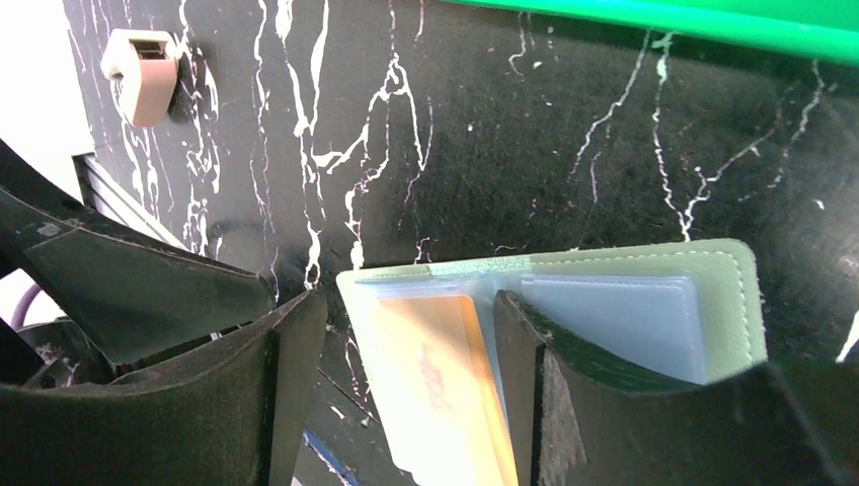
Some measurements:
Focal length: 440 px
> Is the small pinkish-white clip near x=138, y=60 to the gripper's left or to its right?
left
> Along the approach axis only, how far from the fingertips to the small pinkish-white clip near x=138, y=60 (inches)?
6.5 inches
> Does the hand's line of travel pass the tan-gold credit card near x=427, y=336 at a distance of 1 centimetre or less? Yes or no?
no
